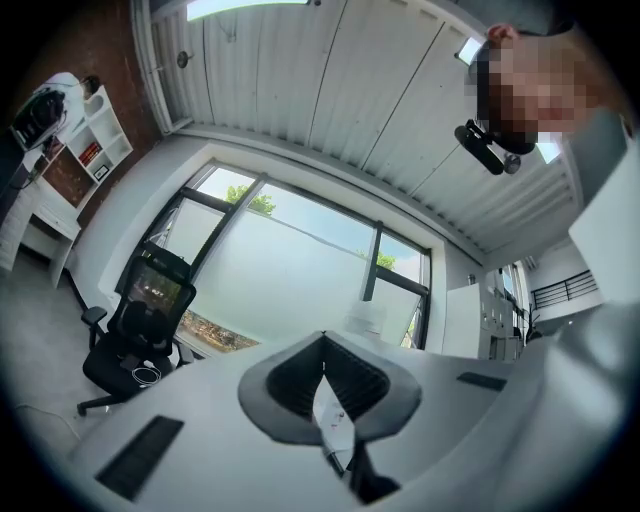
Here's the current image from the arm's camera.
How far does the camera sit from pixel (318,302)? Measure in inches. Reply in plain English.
Pixel (318,302) lies at roughly 57.1 in from the camera.
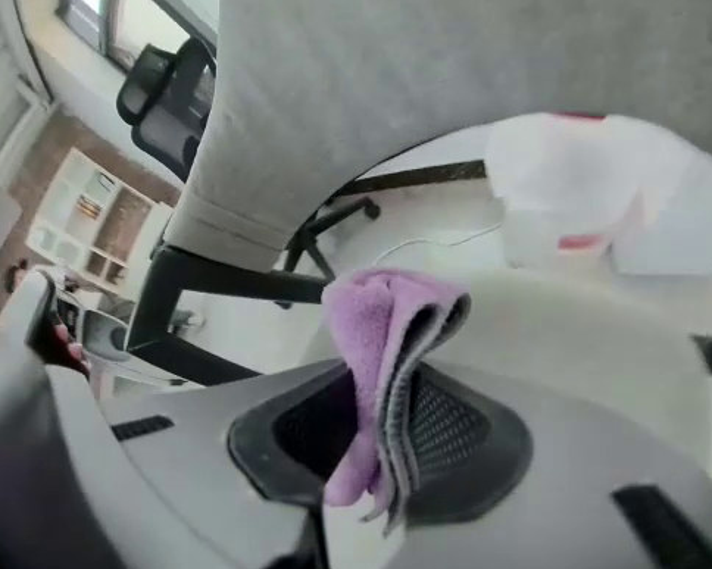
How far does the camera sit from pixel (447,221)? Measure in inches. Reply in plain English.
Pixel (447,221) lies at roughly 29.2 in from the camera.
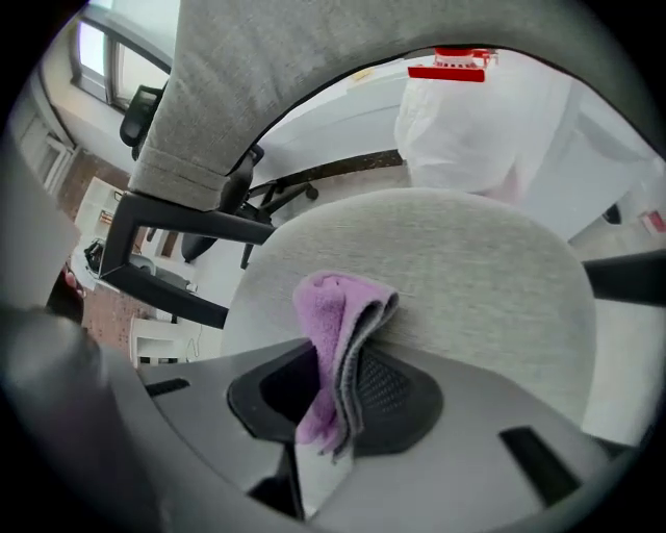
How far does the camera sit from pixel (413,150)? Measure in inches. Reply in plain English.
Pixel (413,150) lies at roughly 9.7 in from the camera.
